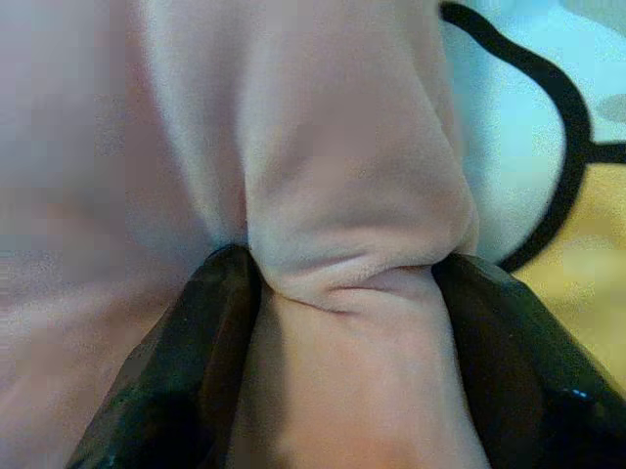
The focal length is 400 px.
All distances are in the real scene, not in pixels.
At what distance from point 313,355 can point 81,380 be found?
0.05m

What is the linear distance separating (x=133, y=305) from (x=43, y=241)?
0.069ft

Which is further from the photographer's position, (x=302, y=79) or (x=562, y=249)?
(x=562, y=249)

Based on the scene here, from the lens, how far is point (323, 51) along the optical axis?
0.208 ft

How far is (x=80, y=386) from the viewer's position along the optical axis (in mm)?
79

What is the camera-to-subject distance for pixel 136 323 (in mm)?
86

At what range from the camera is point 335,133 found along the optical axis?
0.07 meters

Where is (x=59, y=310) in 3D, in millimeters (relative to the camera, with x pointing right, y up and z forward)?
(-49, -15, 79)

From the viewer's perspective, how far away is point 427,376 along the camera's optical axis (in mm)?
74

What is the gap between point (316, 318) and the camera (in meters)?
0.08

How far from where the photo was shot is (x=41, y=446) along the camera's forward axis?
7.5cm

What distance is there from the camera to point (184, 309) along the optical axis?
71 millimetres

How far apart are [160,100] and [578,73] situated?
104 millimetres

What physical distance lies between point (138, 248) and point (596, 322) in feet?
0.35

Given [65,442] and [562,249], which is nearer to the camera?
[65,442]

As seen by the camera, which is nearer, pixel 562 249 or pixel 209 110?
pixel 209 110

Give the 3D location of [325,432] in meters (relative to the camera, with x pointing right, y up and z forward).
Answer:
(0.003, -0.037, 0.073)

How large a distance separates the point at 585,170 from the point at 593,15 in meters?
0.04

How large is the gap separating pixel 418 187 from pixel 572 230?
0.05 meters

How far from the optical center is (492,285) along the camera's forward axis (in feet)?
0.25

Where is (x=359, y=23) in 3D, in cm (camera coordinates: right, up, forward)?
(0.8, 3.3, 6.3)
